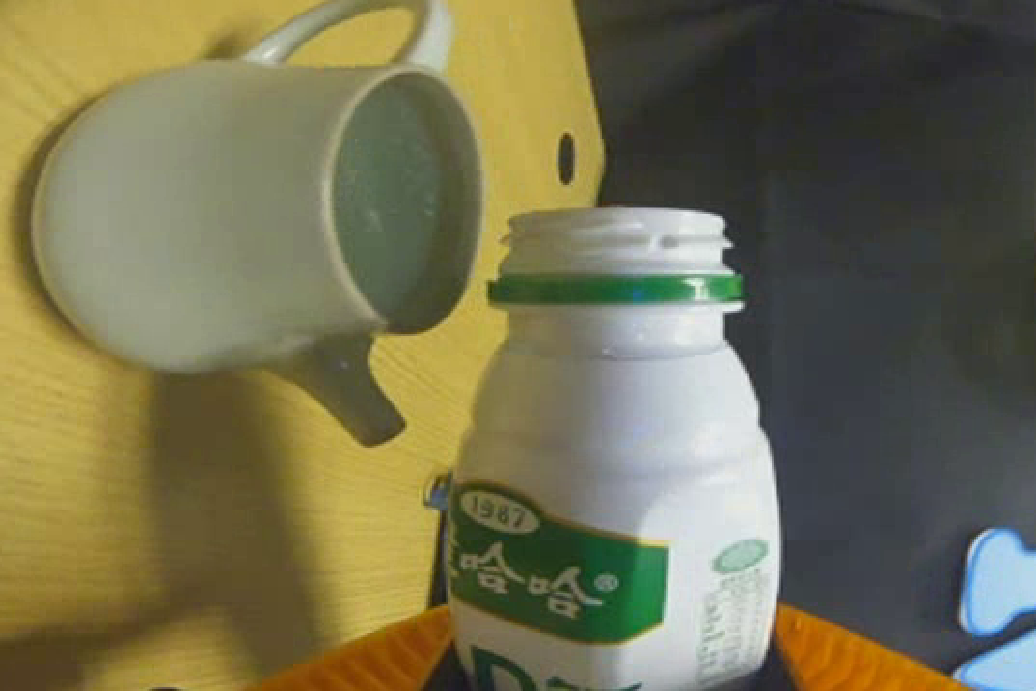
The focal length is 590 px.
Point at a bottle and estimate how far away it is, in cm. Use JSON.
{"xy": [610, 518], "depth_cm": 8.2}
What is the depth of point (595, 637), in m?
0.09
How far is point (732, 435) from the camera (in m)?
0.09
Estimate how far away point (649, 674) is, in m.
0.09
